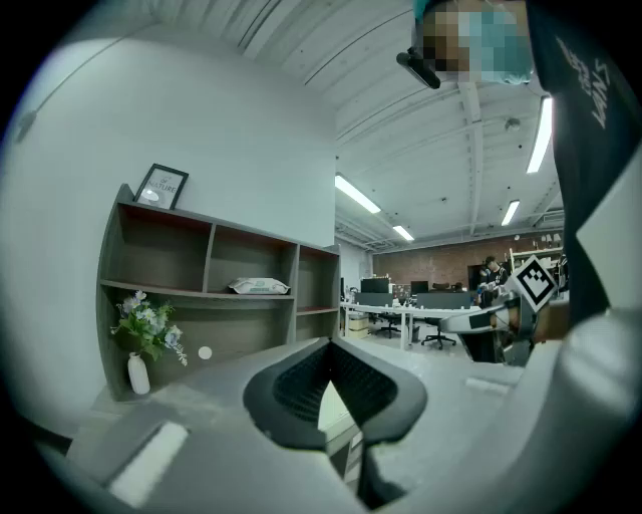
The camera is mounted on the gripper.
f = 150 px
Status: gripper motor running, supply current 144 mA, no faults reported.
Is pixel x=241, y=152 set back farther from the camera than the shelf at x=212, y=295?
yes

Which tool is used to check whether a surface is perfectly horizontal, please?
A spirit level

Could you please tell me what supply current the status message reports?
144 mA

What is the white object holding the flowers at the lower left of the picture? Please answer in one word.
Vase

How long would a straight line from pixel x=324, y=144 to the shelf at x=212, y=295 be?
1252 mm

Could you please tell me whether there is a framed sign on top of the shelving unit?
Yes, there is a framed sign standing on top of the shelving unit.

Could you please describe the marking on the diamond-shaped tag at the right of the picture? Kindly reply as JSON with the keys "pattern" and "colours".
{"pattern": "blocky, pixel-like square marker", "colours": ["black", "white"]}

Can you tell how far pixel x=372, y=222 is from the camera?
3852 mm.

